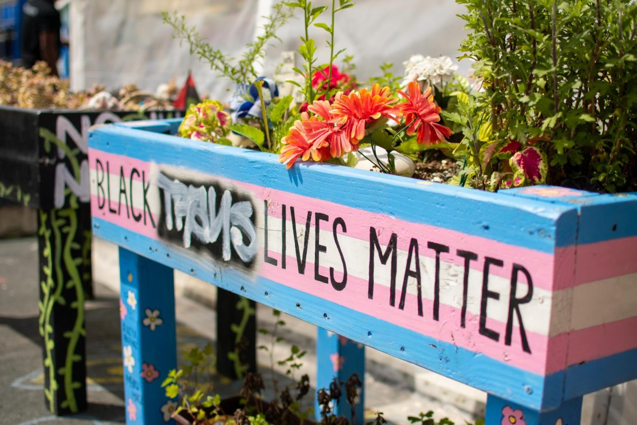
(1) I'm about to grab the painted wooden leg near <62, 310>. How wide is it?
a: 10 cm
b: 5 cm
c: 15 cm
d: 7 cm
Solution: a: 10 cm
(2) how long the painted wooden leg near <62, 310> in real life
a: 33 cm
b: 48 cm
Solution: b: 48 cm
